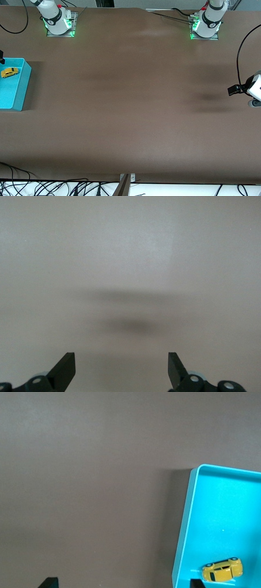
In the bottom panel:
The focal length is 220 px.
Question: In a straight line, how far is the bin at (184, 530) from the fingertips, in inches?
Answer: Distance is 14.3 inches.

